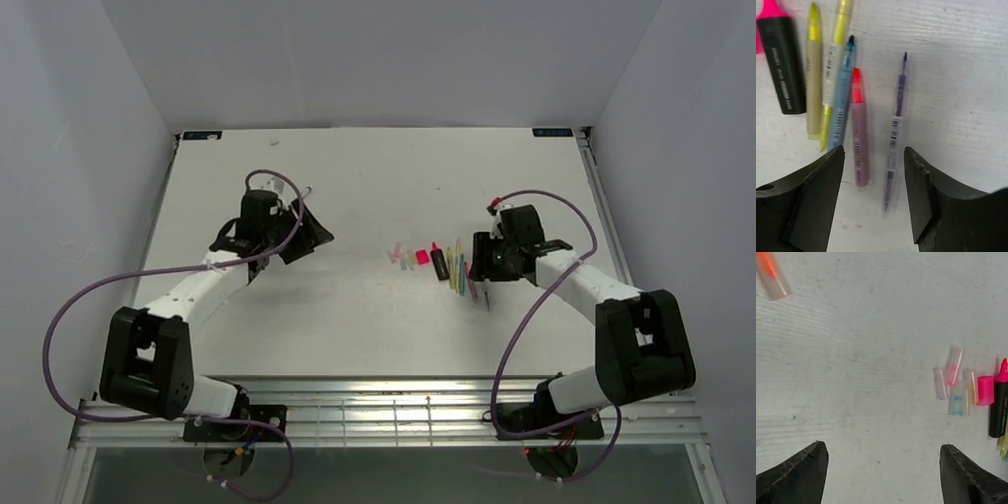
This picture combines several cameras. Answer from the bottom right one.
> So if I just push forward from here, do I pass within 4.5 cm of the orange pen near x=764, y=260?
No
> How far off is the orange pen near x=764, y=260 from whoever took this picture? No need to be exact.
The distance between the lens and the orange pen near x=764, y=260 is 19 cm.
